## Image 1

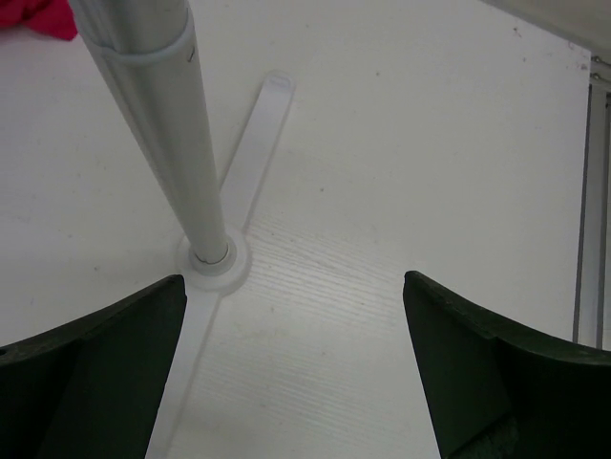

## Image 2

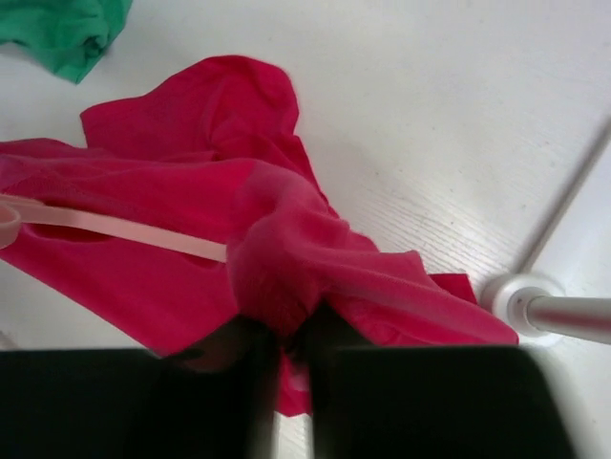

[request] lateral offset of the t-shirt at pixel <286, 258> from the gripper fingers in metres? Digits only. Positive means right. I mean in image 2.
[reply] -0.001
